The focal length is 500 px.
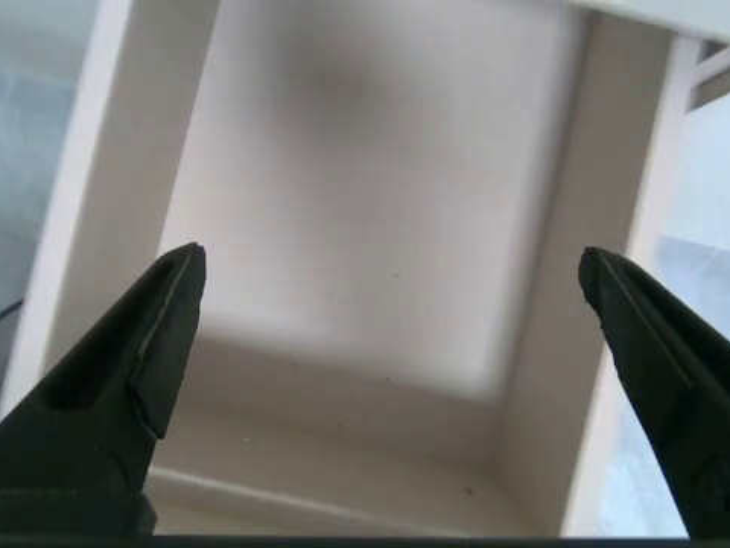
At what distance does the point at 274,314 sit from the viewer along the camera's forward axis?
16.80 inches

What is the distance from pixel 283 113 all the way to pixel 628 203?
281 mm

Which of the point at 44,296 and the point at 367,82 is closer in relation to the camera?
the point at 44,296

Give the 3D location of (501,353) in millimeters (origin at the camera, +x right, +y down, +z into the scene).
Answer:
(119, 70, 435)

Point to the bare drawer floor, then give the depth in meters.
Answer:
(362, 198), 0.434 meters

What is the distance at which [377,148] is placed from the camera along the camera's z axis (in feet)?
1.427

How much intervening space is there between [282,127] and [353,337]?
193 millimetres

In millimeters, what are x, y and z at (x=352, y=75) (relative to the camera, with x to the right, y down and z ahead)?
(-11, -174, 433)

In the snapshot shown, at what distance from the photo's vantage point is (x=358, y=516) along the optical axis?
28.7cm

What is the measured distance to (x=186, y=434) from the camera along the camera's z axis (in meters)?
0.350

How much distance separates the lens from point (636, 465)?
0.803 metres

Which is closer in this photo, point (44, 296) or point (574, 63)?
point (44, 296)

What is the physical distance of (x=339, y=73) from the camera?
0.432 metres

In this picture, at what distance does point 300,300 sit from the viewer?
1.405ft

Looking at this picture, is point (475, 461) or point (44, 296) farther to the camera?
point (475, 461)

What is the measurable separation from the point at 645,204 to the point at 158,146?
33.7 centimetres

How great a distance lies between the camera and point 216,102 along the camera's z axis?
0.420 meters

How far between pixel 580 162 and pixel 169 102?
321 mm
